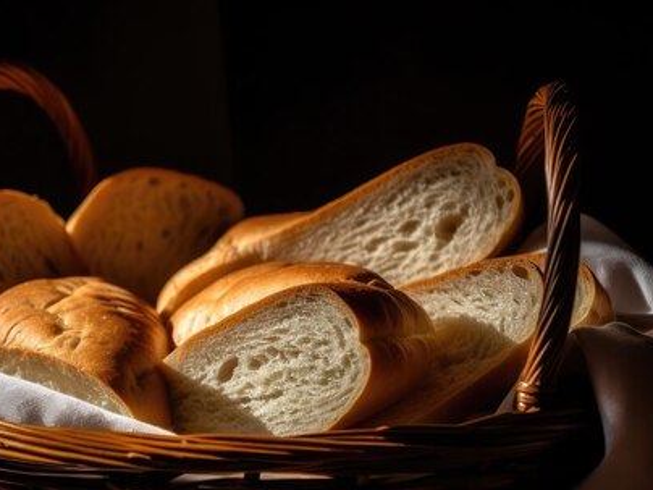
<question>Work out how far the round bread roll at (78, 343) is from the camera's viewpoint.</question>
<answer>0.805 m</answer>
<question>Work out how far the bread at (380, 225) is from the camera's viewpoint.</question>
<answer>0.900 m</answer>
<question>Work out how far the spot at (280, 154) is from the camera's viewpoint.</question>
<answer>1.048 m</answer>
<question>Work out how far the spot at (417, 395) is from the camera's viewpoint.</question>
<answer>0.778 m</answer>
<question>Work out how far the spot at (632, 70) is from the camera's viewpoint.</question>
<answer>0.903 m</answer>
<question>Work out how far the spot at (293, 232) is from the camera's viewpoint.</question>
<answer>0.919 m</answer>
